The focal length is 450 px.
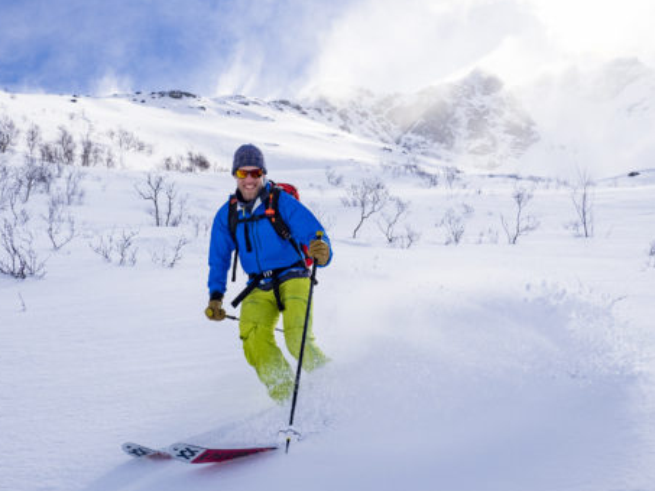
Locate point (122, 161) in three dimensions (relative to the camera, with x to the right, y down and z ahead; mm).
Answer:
(-10730, -4426, 22850)

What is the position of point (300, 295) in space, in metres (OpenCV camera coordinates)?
(-0.20, 0.34, 3.14)

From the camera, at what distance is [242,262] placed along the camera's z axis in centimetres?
330

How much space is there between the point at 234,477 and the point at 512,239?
8.38m

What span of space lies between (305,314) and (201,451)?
109 centimetres

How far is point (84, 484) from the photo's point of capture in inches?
81.5

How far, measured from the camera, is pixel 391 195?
15.9m

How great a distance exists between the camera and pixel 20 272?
203 inches

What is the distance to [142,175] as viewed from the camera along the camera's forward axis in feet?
51.1

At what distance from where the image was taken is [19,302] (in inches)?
175

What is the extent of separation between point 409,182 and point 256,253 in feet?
68.5

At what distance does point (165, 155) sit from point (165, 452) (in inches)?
1117

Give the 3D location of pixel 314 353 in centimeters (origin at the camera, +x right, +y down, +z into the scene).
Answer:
(-10, 75, 324)

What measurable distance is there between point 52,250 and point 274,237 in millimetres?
5225

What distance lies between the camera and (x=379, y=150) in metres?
49.0

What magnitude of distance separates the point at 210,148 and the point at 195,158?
5.13m

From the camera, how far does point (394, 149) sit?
53.9 metres

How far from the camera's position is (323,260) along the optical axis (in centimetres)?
301
